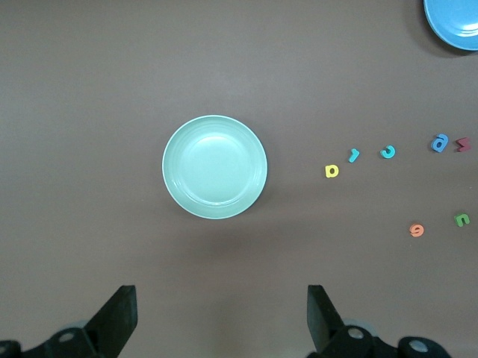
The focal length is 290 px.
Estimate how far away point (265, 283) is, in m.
0.613
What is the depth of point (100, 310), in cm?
12.3
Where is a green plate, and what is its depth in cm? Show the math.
Position in the image: (214, 160)
Edge pixels: (177, 129), (252, 204)
Size in pixels = sqrt((252 - 177)**2 + (204 - 129)**2) = 106 px
True size ~ 19.9 cm
Depth = focal length * true size / size in pixels = 290 * 19.9 / 106 = 54.4 cm
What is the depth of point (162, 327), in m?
0.630
